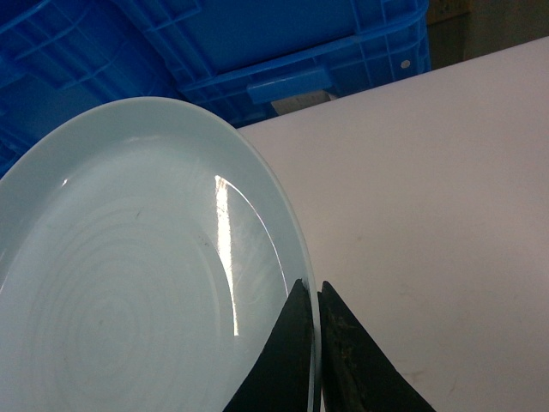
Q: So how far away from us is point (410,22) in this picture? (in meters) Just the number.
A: 0.342
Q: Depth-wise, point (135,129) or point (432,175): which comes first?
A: point (135,129)
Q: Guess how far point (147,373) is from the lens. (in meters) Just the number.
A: 0.117
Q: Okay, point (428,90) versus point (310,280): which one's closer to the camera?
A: point (310,280)
